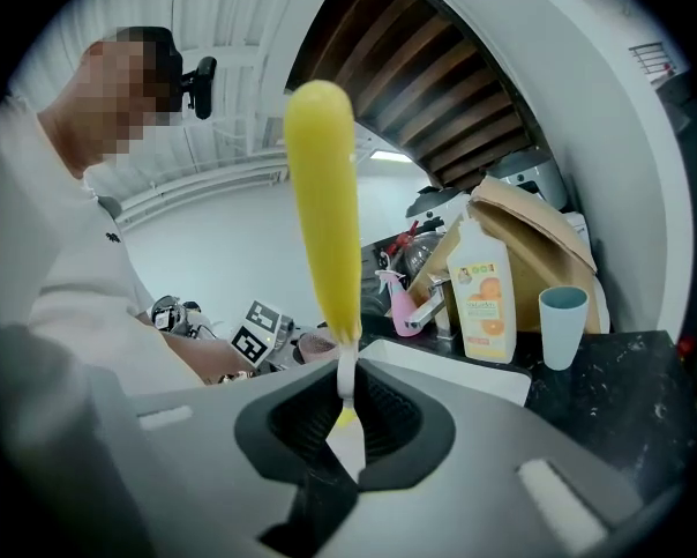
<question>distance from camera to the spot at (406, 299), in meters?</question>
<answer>0.5 m</answer>
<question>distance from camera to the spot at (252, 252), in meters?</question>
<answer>2.1 m</answer>
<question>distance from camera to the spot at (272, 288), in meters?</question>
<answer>2.2 m</answer>
